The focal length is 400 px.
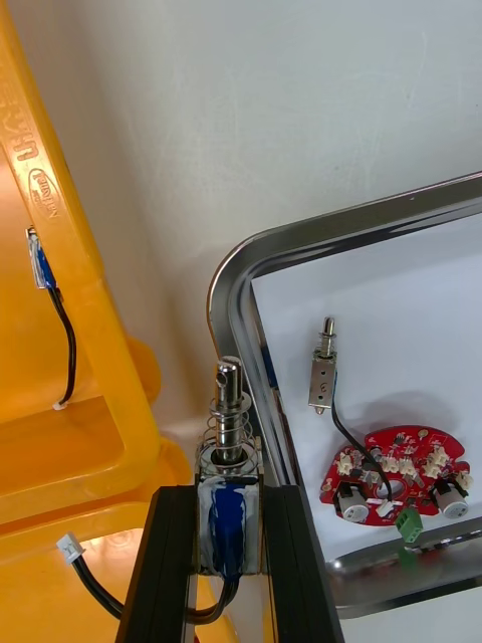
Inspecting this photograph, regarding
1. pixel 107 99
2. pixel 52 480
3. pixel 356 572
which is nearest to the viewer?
pixel 52 480

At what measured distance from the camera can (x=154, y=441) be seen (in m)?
0.168

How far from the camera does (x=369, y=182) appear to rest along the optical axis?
0.213 metres

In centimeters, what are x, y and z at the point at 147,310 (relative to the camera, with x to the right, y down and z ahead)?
(-4.8, 0.0, 22.3)

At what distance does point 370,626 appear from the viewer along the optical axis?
0.301 m

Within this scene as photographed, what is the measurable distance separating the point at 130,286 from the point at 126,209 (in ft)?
0.137

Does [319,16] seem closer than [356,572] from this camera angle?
Yes

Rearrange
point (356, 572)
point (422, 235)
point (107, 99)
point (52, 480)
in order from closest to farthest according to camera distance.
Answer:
point (52, 480) → point (107, 99) → point (422, 235) → point (356, 572)

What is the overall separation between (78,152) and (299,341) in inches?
6.15

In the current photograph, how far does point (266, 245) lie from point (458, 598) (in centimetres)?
31.6

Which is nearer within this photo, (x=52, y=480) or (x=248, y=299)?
(x=52, y=480)

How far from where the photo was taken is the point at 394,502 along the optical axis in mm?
262

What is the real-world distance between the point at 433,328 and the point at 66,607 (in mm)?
308

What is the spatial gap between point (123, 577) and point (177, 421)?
0.407 feet

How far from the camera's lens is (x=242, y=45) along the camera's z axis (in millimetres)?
191

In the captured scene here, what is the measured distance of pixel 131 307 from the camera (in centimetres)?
22.2

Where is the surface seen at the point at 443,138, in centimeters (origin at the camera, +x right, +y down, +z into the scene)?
(11.4, -9.3, 20.9)

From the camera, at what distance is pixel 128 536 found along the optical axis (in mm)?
259

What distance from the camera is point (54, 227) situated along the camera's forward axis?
0.466 feet

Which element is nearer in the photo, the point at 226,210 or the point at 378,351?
the point at 226,210

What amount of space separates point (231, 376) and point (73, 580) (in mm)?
263

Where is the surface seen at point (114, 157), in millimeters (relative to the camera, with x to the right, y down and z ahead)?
(-60, -79, 201)

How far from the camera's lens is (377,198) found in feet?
0.705
